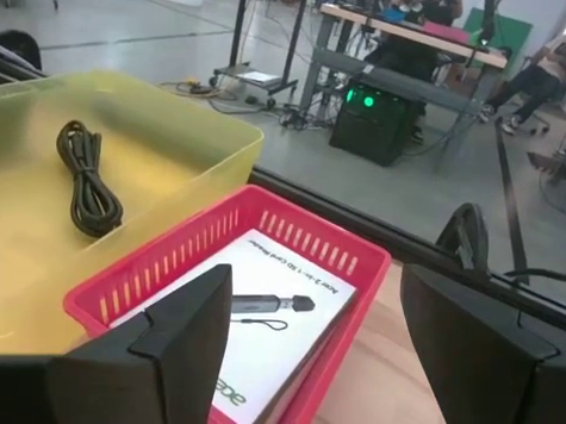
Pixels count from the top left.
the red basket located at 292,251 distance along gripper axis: 14.0 centimeters.
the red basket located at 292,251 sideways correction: 0.4 centimeters to the left.
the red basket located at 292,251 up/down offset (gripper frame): 6.1 centimeters down.
